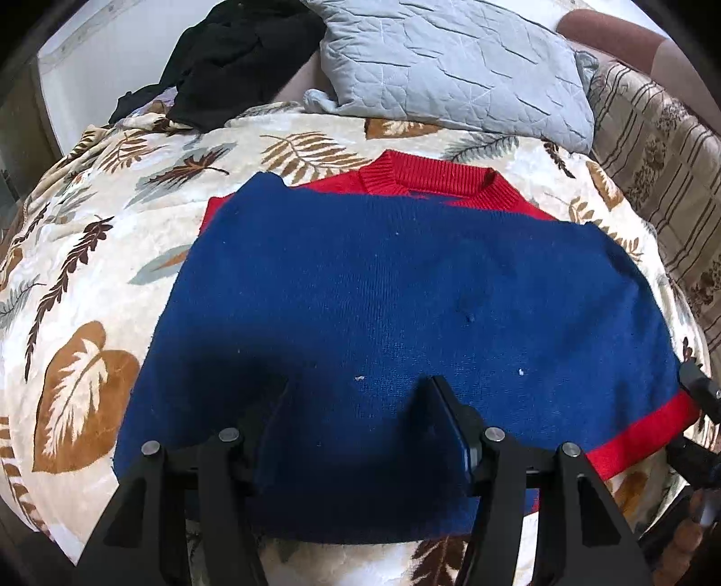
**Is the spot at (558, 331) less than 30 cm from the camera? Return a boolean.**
true

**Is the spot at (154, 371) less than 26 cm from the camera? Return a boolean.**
true

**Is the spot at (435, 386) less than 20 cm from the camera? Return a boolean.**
true

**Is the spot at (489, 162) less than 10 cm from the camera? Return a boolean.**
false

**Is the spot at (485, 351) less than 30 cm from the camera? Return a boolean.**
true

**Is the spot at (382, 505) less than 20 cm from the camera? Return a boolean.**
true

